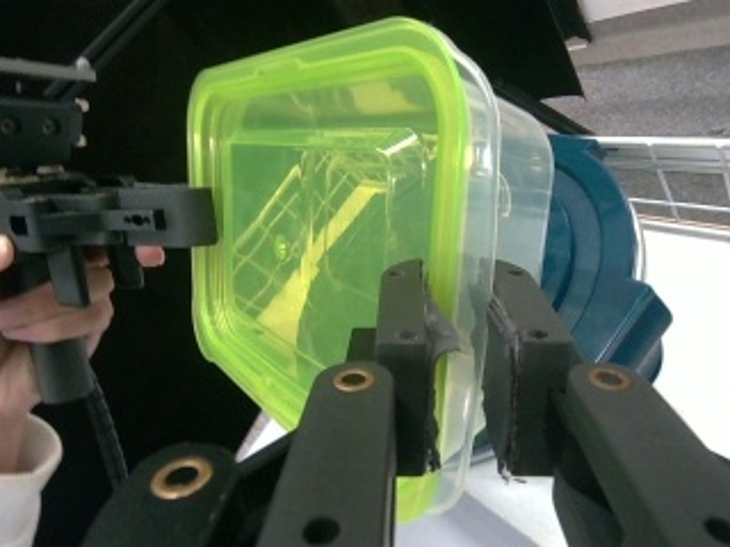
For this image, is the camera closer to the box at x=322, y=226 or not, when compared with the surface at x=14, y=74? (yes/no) yes
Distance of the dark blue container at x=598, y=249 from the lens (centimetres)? approximately 15.7 cm
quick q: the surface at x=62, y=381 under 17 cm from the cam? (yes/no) no
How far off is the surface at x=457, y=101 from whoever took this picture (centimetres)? approximately 7.8 cm
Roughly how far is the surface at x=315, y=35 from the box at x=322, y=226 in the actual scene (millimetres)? approximately 1313 mm
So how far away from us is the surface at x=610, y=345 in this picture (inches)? approximately 5.4 in
